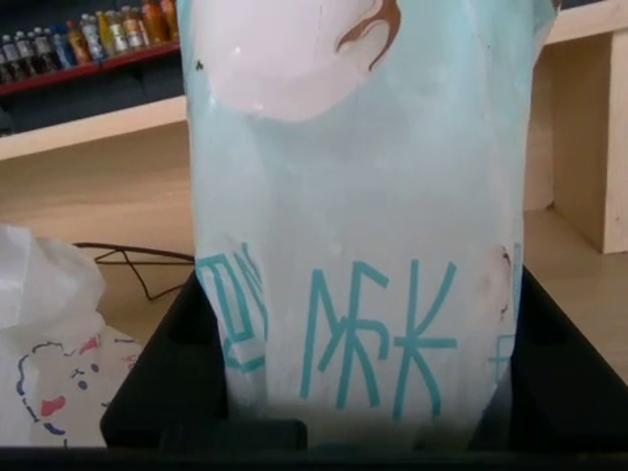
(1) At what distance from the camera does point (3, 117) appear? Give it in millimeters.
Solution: Maybe 2183mm.
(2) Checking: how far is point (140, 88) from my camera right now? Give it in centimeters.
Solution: Looks like 196.5cm.
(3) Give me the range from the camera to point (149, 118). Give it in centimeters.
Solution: That's 32.7cm.
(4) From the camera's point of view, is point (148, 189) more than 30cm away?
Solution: yep
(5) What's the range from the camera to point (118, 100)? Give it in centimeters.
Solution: Roughly 200.7cm.
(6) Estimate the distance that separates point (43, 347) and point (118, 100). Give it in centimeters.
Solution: Looks like 208.6cm.
